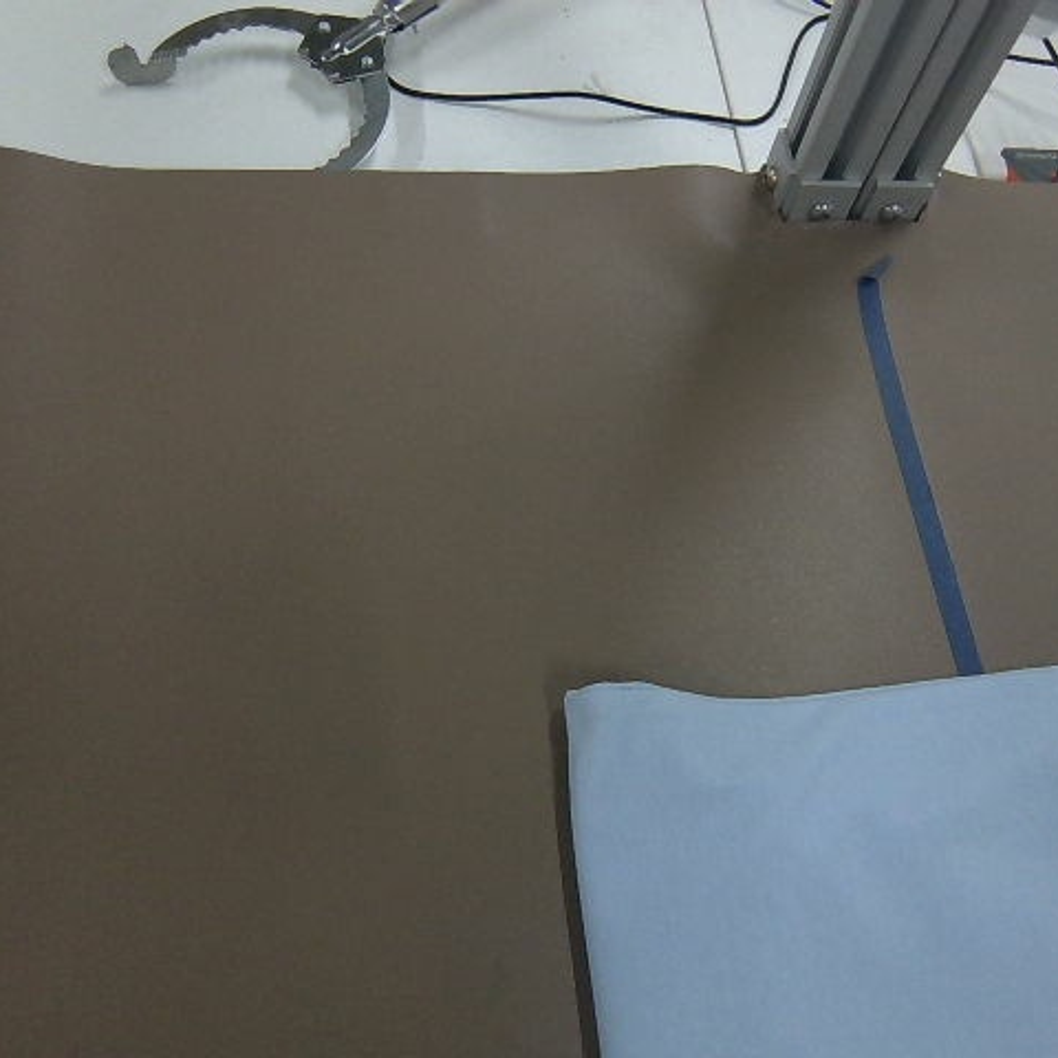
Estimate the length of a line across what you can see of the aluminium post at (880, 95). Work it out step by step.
Real size ≈ 6.6 cm
Edges: (815, 63), (959, 135)
Size in the image = √((959 − 815)² + (135 − 63)²) = 161 px
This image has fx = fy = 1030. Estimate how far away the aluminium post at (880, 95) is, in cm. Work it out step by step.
Depth = focal length × real size / size in the image = 1030 × 6.6 / 161 = 42.2 cm
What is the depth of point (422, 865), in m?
0.312
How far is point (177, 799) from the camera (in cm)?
31.1
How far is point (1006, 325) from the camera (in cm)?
43.9
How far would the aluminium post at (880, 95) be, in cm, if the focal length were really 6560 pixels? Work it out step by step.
Depth = focal length × real size / size in the image = 6560 × 6.6 / 161 = 268.9 cm
